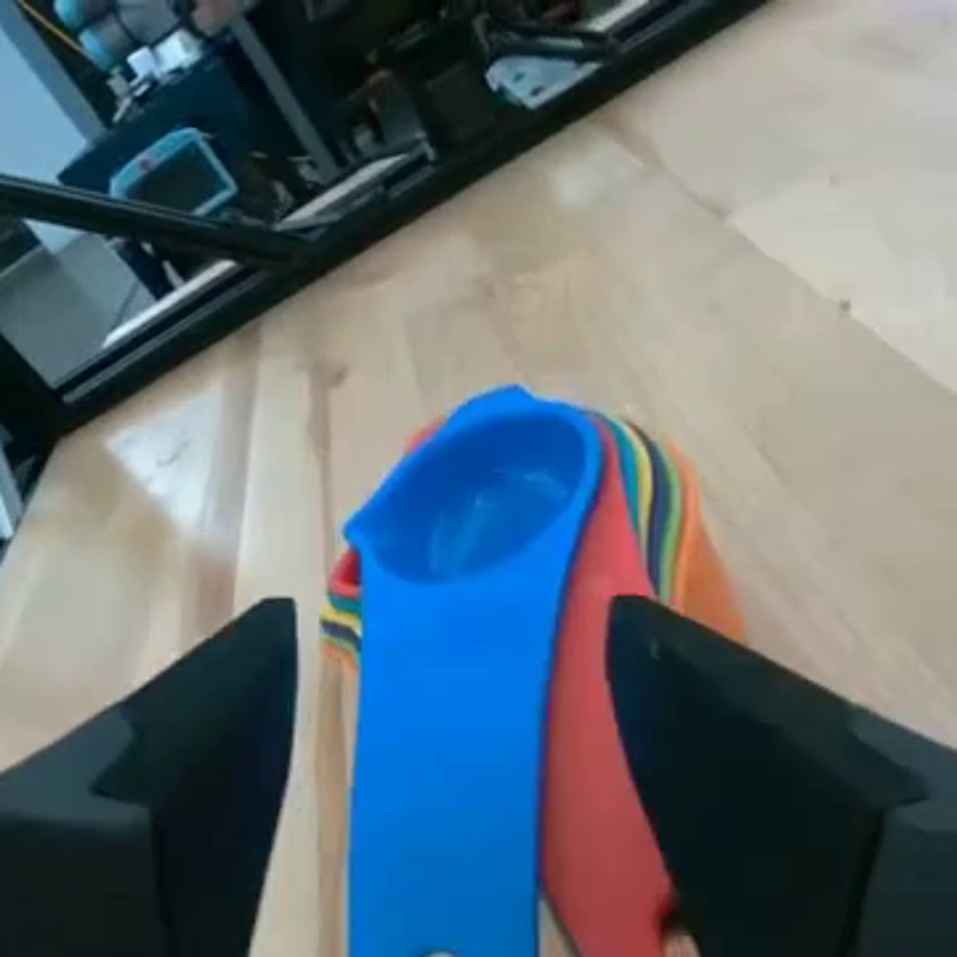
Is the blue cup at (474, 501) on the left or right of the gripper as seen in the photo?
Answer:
right
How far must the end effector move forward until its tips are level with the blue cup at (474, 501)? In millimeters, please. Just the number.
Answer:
82
